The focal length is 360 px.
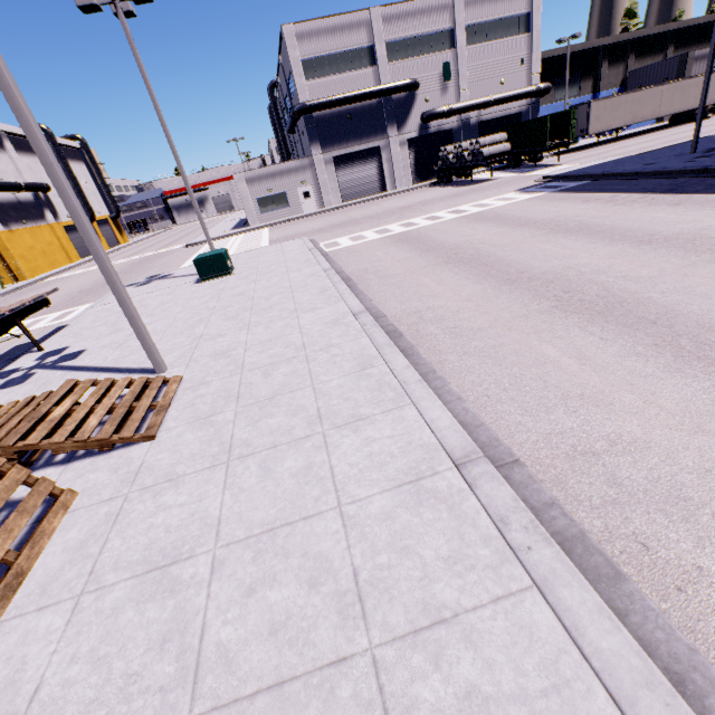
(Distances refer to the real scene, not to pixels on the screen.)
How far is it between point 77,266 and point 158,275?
31.8 m

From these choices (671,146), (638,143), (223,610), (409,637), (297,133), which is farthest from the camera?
(297,133)

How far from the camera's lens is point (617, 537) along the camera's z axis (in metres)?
3.00

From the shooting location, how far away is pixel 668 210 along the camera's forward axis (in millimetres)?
11023

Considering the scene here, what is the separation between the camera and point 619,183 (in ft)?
53.9

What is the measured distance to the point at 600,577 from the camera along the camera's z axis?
2.71m

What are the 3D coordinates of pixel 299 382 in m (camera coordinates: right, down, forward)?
(-0.96, 0.42, 5.94)

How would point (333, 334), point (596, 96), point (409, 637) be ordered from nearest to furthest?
1. point (409, 637)
2. point (333, 334)
3. point (596, 96)

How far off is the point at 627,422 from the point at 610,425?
18cm

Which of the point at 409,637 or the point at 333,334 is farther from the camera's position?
the point at 333,334

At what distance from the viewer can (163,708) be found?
2.41 meters

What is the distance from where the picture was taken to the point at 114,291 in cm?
671

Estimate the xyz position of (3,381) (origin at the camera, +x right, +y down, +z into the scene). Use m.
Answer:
(-9.30, 0.63, 9.41)

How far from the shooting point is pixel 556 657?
221cm

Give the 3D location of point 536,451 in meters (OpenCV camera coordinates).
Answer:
(1.99, 1.05, 3.97)

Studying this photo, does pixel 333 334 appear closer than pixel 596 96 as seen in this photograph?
Yes

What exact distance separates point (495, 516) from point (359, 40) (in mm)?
42312

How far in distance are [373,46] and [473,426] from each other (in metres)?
41.2

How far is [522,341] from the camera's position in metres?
6.10

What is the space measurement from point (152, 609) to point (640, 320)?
7.54 meters

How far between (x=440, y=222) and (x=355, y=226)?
6.91 metres

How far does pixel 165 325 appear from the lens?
10805 millimetres

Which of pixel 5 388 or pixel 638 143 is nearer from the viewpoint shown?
pixel 5 388
